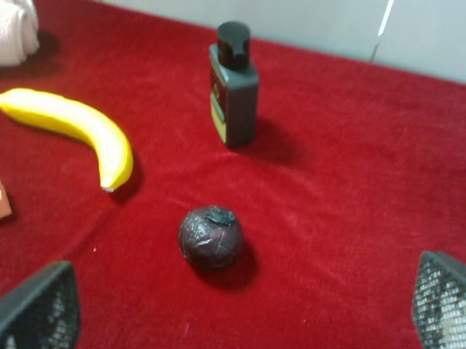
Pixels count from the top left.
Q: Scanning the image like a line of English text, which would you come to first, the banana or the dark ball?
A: the banana
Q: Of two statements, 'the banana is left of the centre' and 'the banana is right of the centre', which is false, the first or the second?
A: the second
